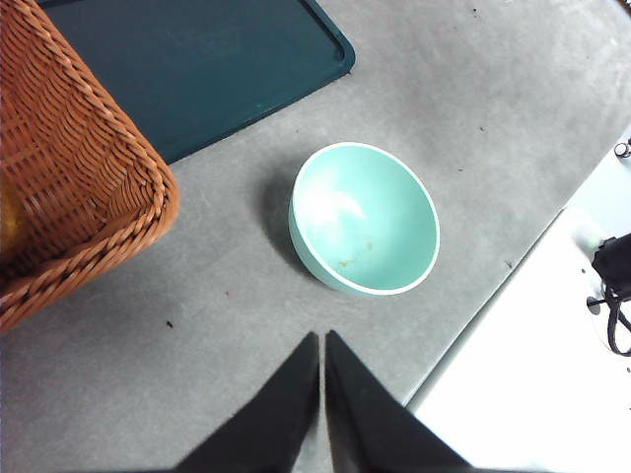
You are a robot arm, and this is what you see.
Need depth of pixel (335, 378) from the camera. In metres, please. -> 0.095
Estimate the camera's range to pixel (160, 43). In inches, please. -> 14.5
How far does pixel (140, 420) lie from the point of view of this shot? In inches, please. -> 10.5
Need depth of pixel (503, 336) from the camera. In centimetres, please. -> 40.5
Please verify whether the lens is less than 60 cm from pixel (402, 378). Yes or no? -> yes
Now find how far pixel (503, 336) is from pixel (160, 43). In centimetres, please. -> 38.7
